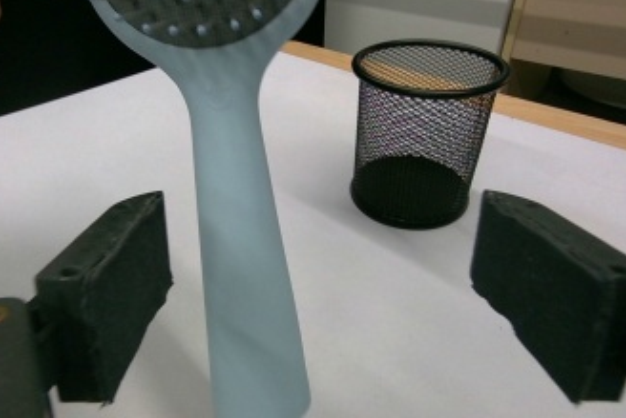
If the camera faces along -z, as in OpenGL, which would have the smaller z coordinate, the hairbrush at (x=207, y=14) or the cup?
the cup

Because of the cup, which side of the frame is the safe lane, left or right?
left

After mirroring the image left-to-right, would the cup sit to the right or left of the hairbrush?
left

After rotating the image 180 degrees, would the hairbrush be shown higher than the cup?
no

